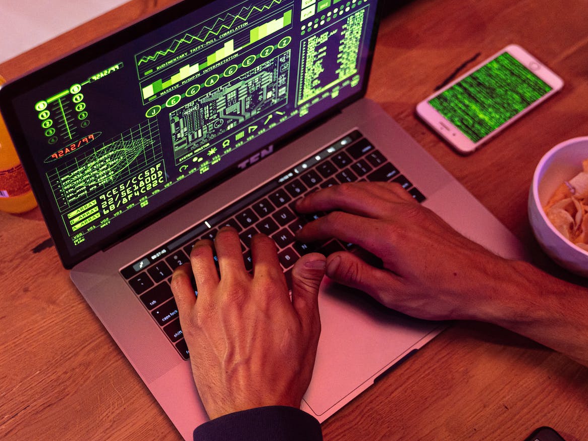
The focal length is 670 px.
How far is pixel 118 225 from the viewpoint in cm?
88

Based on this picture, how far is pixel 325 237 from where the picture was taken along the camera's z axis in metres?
0.90

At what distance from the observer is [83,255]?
873 mm

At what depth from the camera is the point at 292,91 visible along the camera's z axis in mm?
929

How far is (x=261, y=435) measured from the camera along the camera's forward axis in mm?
743

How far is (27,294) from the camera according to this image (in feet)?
2.93

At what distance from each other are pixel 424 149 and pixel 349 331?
0.34 meters

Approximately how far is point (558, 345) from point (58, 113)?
67cm

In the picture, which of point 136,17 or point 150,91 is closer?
point 150,91

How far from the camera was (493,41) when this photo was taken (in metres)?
1.17

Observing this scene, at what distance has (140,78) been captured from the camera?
723 millimetres

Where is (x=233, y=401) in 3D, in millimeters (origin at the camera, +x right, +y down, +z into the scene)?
(-70, 210, 772)

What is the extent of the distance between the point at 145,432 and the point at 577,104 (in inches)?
33.5

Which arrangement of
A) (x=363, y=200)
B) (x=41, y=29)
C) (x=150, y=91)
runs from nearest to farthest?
1. (x=150, y=91)
2. (x=363, y=200)
3. (x=41, y=29)

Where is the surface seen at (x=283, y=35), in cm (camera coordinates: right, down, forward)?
(-1, -23, 83)

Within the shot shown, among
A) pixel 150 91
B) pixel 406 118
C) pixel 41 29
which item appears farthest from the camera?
pixel 41 29

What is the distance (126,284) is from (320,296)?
26 cm

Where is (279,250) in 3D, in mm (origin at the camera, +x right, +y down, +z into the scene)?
(-20, 41, 910)

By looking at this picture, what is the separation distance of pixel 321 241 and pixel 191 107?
0.26m

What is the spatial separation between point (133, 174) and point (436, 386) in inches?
18.7

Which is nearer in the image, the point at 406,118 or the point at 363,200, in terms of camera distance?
the point at 363,200

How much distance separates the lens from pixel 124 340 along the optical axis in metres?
0.84
